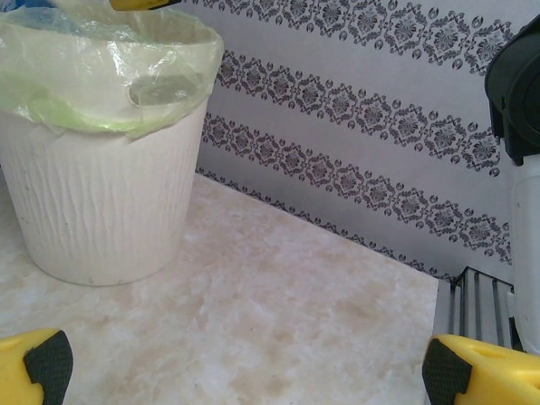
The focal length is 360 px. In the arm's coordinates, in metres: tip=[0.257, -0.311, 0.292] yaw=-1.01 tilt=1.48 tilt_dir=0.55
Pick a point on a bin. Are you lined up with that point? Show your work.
Bin: at (96, 111)
Where the gripper would land if it went straight down: below the image
Offset right in the image: about -0.129 m
Offset up in the image: about 0.249 m
Image right, in the arm's axes = (cos(yaw), sin(yaw)) = (cos(-1.01), sin(-1.01)) = (0.532, -0.847)
Image up, in the arm's axes = (-sin(yaw), cos(yaw)) = (0.847, 0.532)
Move = offset right * image right + offset up * image up = -0.129 * (0.532, -0.847) + 0.249 * (0.847, 0.532) = (0.142, 0.242) m
Goal = tip + move = (0.257, -0.311) + (0.142, 0.242) = (0.399, -0.069) m
Length of the move = sqrt(0.142^2 + 0.242^2) = 0.281 m
Lined up (within 0.02 m)? 0.281 >= 0.02, so no
